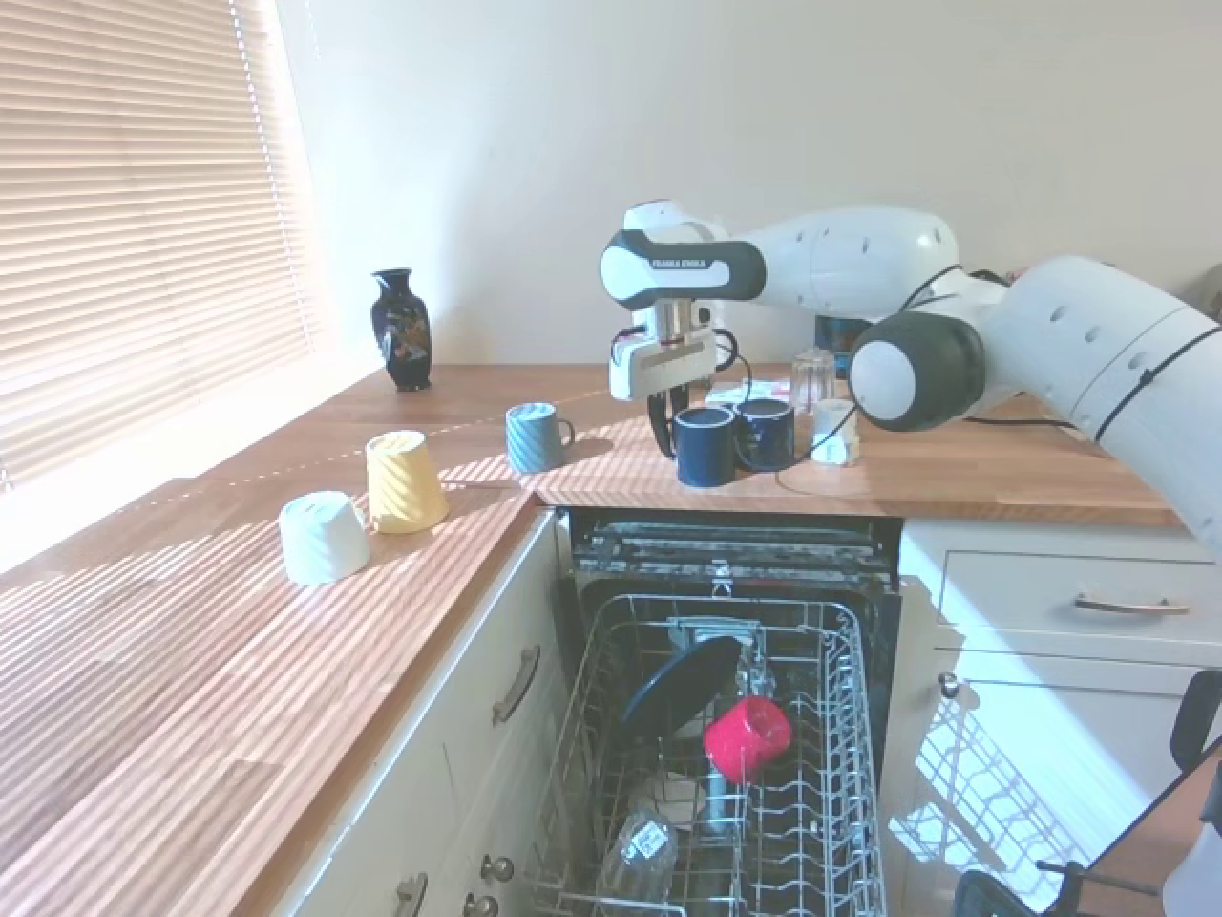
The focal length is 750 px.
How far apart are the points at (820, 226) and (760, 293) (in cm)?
8.7
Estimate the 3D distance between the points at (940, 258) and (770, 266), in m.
0.165
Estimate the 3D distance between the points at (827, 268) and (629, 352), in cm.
34.9
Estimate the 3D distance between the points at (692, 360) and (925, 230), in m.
0.474
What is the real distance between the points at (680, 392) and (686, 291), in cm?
28.6
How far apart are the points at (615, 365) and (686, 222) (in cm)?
20.6
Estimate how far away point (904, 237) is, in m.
0.666
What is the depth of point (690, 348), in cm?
110.6
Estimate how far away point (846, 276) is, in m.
0.706
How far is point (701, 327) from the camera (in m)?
1.102
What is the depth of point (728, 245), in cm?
78.8
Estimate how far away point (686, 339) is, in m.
1.090
